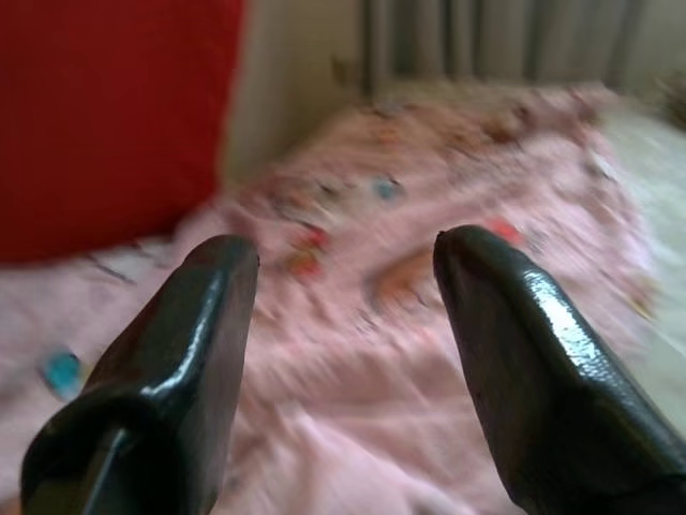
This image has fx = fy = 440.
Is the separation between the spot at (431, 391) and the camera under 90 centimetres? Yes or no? Yes.
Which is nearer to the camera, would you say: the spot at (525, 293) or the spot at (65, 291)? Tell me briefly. The spot at (525, 293), by the look of it.
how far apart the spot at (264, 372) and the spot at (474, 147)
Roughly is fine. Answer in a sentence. It's about 64 centimetres.
